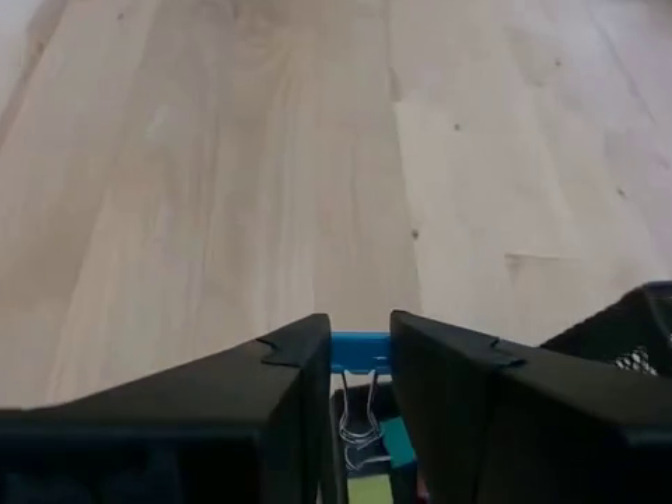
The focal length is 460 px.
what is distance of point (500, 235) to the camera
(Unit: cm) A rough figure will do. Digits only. 23
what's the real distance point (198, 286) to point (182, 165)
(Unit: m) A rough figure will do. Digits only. 0.06
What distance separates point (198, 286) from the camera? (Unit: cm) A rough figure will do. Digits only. 18
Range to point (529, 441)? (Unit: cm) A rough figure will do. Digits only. 6
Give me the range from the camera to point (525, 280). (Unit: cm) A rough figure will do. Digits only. 22
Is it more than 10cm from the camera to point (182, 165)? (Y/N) Y
